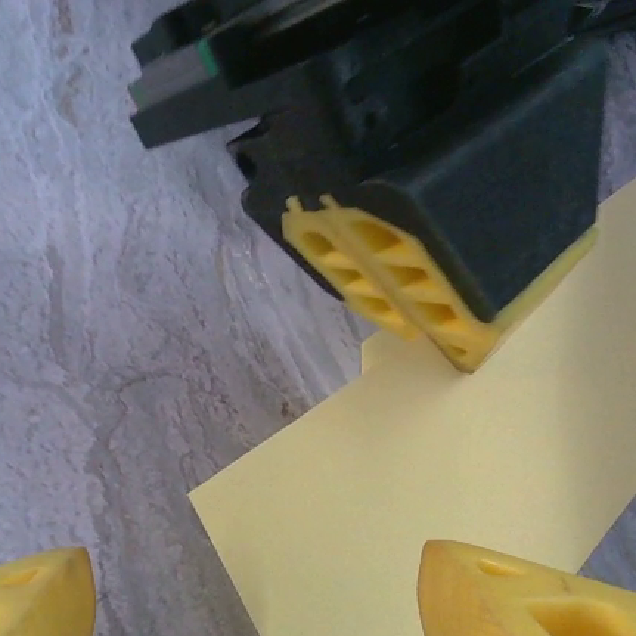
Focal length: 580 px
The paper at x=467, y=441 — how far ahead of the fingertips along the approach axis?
0.050 metres
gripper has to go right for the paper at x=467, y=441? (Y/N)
Y
